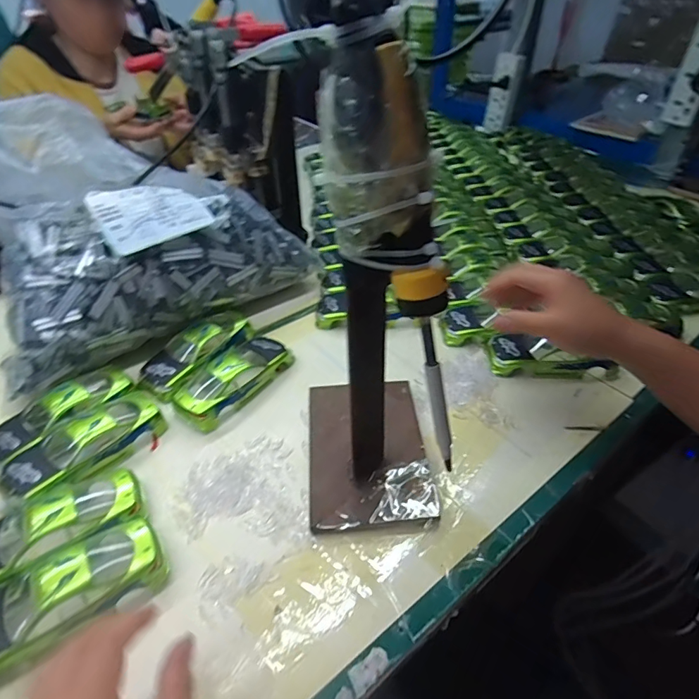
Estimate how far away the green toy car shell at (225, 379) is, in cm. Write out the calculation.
Edges: (184, 418), (277, 340)
Real size ≈ 12.2 cm
Apparent size = √((277 - 184)² + (418 - 340)²) = 121 px
Focal length ≈ 450 px
Depth = focal length × real size / apparent size = 450 × 12.2 / 121 = 45.4 cm
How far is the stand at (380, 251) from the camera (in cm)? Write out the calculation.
Edges: (386, 40), (373, 528)
Real size ≈ 32.6 cm
Apparent size = √((386 - 373)² + (528 - 40)²) = 488 px
Depth = focal length × real size / apparent size = 450 × 32.6 / 488 = 30.1 cm
